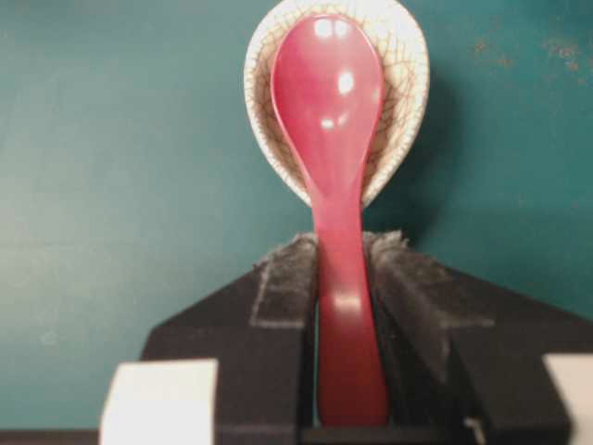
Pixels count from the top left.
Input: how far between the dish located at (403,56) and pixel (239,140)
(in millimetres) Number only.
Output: 68
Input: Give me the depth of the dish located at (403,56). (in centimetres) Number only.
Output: 21.2
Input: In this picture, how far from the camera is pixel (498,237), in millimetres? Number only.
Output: 207
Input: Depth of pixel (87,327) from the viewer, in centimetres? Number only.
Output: 20.7
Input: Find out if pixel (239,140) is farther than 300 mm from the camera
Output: No.
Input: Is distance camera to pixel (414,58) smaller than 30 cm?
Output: Yes.
